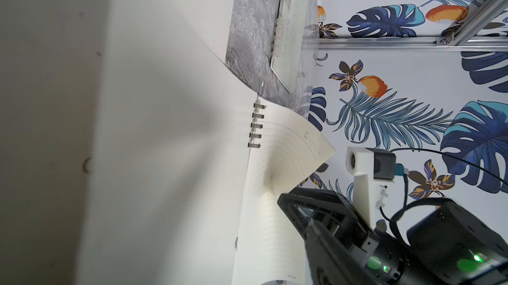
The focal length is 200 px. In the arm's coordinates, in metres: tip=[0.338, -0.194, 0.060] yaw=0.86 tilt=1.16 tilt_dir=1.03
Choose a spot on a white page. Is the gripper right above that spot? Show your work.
White page: pixel (156, 255)
Where the gripper would land: (168, 205)
Gap right in the image ≈ -0.029 m
Gap up in the image ≈ 0.008 m, ignoring height (the point only appears below the landing spot because of the viewpoint)
Image right, in the arm's axes = (cos(yaw), sin(yaw)) = (cos(0.86), sin(0.86)) = (0.652, 0.758)
Image up, in the arm's axes = (-sin(yaw), cos(yaw)) = (-0.758, 0.652)
Move = gap right × image right + gap up × image up = -0.029 × (0.652, 0.758) + 0.008 × (-0.758, 0.652) = (-0.025, -0.017) m
Goal = tip + move = (0.338, -0.194) + (-0.025, -0.017) = (0.313, -0.211) m
Length of the move = √((-0.025)² + (-0.017)²) = 0.030 m
Lined up (within 0.02 m)? 0.030 ≥ 0.02, so no
